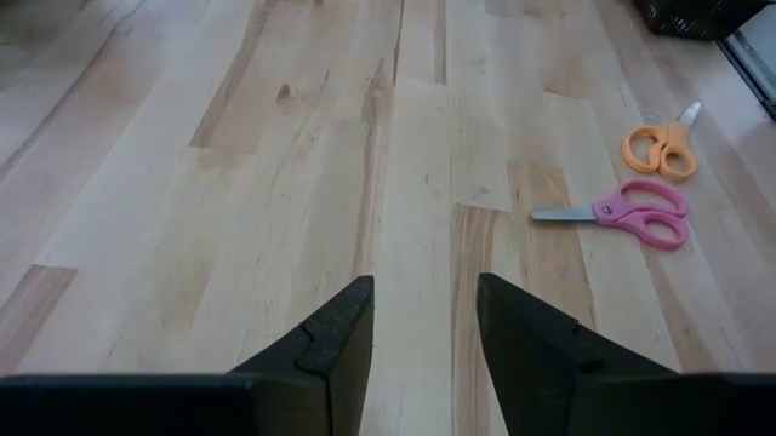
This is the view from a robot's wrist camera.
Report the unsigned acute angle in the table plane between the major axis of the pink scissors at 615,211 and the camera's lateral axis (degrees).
7
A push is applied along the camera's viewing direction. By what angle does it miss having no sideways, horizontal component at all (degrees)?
36
